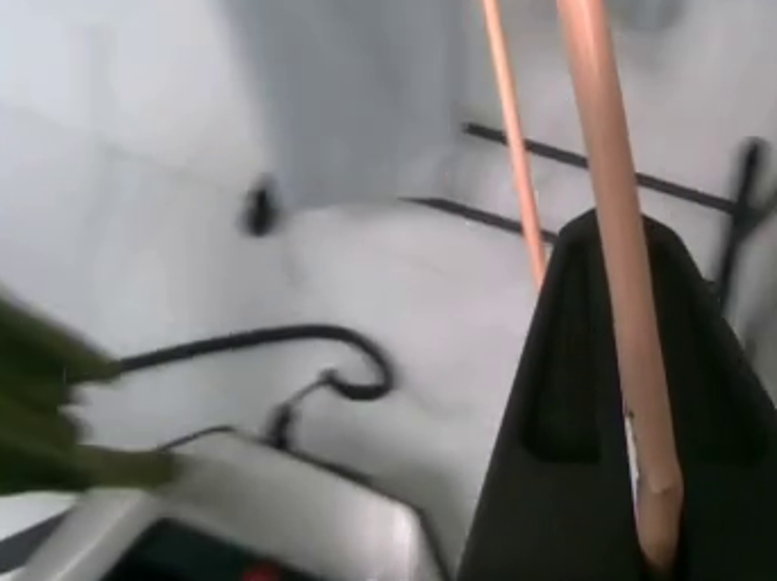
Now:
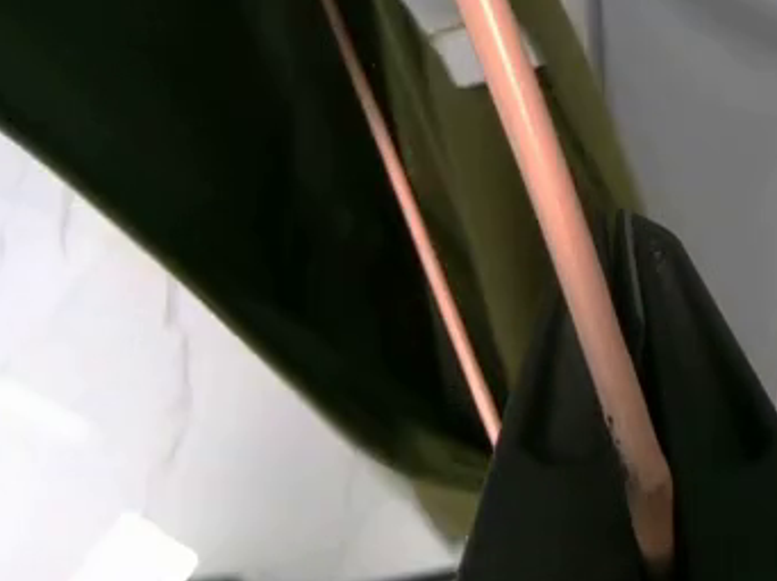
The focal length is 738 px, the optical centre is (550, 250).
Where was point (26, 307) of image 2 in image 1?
out of view
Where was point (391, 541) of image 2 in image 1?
[136, 318]
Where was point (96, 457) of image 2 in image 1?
out of view
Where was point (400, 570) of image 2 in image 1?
[147, 344]
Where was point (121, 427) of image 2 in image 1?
out of view
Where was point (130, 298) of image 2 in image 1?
out of view
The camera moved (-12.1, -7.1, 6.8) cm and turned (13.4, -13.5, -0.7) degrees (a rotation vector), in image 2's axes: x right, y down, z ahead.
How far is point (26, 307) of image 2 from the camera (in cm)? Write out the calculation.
In image 1: out of view, so can't triangulate
Depth by eye ≈ 143.7 cm
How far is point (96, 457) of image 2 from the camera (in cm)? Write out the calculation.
In image 1: out of view, so can't triangulate
Depth by eye ≈ 123.2 cm
